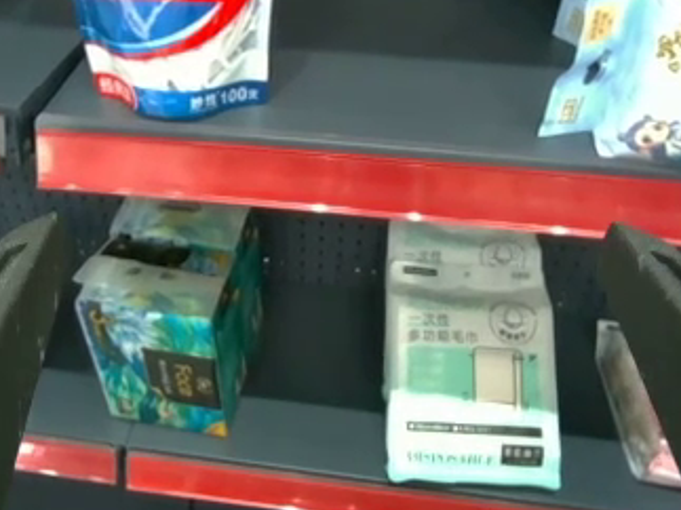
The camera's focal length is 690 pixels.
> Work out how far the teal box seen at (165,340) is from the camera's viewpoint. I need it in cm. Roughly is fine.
61 centimeters, roughly.
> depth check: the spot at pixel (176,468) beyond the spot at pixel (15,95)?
Yes.
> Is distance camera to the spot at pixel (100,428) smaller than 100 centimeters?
Yes.
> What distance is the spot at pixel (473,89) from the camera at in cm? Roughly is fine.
The camera is 51 centimeters from the spot at pixel (473,89).
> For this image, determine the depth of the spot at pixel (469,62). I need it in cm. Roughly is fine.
Its depth is about 54 centimeters.
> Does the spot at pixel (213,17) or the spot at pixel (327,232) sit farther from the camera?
Probably the spot at pixel (327,232).
